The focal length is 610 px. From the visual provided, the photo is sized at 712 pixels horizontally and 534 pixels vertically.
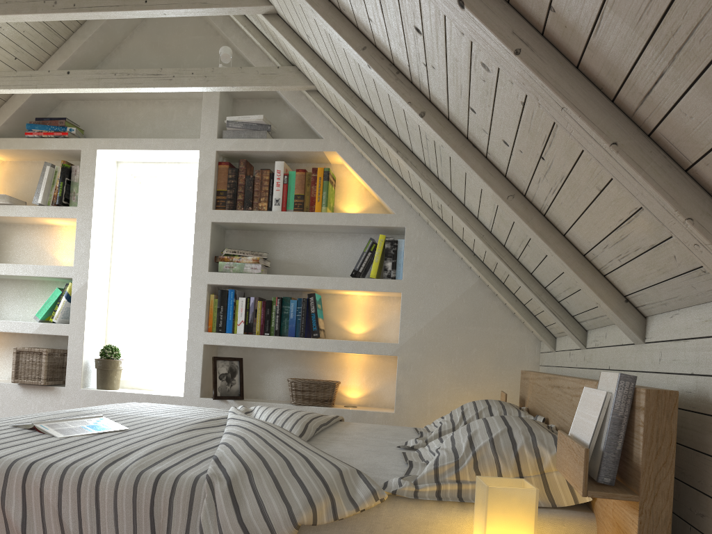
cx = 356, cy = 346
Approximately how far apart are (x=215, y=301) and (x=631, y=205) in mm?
2630

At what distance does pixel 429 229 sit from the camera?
307 centimetres

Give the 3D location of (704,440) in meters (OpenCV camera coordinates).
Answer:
(0.55, 0.15, 0.96)

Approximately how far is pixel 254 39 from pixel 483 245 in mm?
1579

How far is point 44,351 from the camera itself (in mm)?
3356

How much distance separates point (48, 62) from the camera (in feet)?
11.3

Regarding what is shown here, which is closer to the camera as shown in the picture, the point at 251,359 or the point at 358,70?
the point at 358,70

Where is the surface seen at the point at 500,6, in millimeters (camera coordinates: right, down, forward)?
(184, -431, 775)

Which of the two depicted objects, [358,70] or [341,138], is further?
[341,138]

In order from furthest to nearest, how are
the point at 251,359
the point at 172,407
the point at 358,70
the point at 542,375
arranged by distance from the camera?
1. the point at 251,359
2. the point at 172,407
3. the point at 542,375
4. the point at 358,70

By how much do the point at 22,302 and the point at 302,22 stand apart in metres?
2.66

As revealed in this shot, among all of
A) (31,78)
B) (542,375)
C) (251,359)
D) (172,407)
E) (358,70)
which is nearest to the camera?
(358,70)

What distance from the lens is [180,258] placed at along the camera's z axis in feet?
12.0

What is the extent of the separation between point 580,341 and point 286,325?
67.1 inches

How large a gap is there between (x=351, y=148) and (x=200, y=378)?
4.72 ft

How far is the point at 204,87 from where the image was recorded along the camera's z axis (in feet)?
8.90

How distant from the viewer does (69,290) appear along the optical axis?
3.41 meters

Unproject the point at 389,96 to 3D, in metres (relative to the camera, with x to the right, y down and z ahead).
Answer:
(0.09, -0.69, 1.69)

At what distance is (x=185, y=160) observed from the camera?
137 inches

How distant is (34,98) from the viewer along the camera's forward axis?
349 centimetres

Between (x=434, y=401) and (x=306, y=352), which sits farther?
(x=306, y=352)

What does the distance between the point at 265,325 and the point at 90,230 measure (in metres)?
1.13

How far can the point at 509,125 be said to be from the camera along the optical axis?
110 cm
